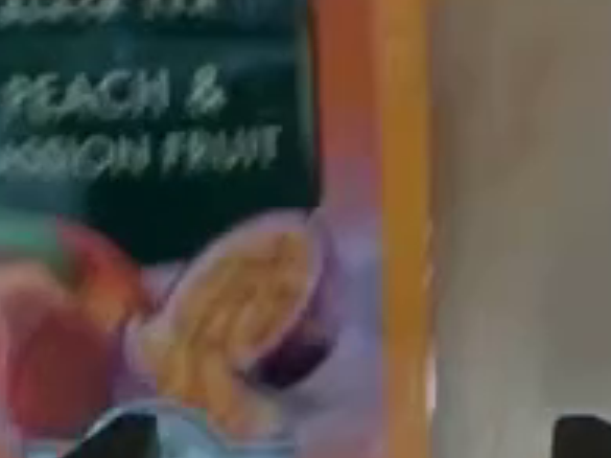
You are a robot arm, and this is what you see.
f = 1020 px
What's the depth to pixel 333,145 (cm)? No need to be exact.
Its depth is about 11 cm.
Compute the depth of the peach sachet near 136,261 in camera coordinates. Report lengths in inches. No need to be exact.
4 in from the camera.
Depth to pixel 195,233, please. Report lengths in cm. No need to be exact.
The depth is 11 cm.
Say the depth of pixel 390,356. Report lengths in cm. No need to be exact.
Depth: 11 cm.
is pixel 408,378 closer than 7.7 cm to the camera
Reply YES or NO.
NO
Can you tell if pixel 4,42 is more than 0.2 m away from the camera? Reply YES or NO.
NO
